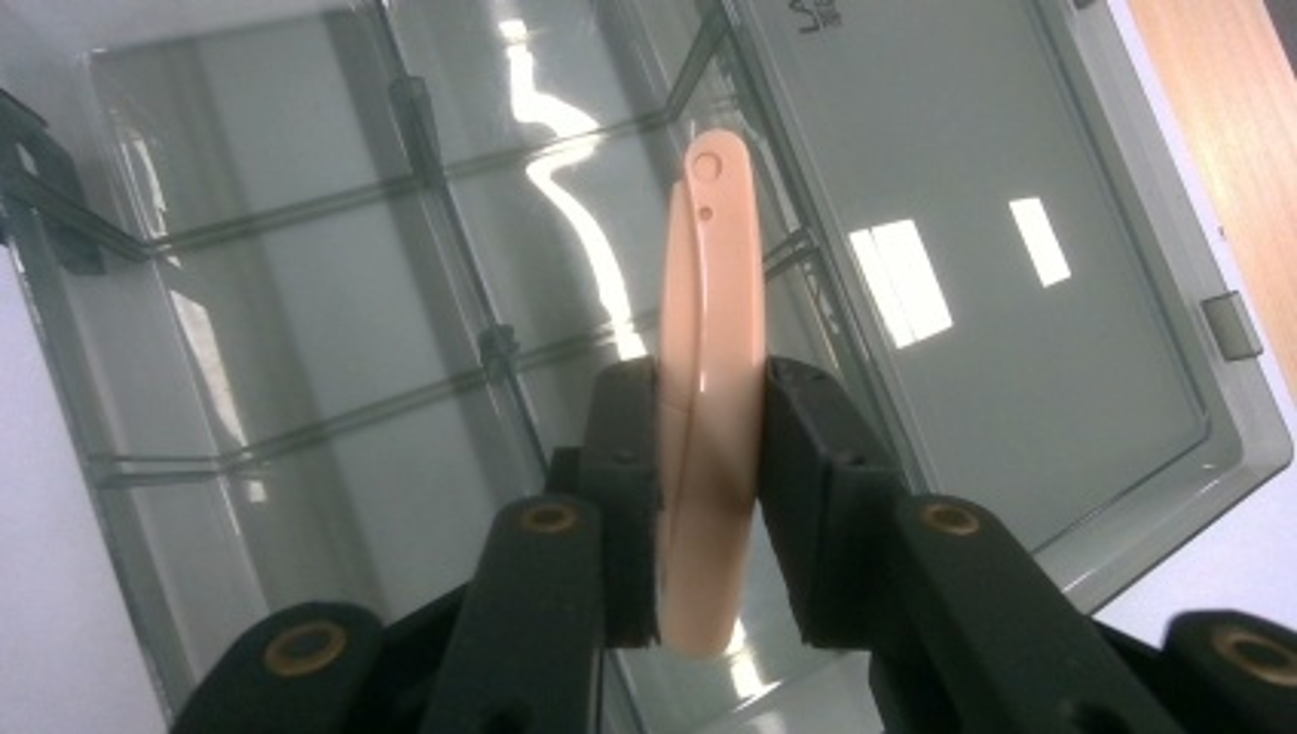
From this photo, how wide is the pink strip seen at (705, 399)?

About 1.4 centimeters

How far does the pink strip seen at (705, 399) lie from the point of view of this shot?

About 8.6 centimeters

